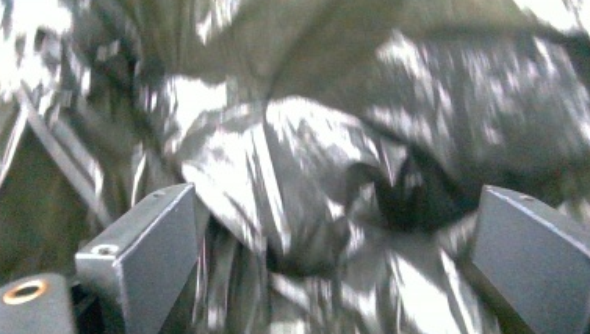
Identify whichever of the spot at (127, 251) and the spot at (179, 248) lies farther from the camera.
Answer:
The spot at (179, 248).
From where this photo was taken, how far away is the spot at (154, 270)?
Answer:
72 millimeters.
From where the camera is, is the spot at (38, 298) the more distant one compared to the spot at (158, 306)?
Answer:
No.
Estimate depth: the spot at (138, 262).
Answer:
66 millimeters.
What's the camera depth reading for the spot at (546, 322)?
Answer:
70 millimeters.
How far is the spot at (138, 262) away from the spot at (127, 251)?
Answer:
4 millimeters.
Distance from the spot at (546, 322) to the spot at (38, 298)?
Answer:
97 millimeters.
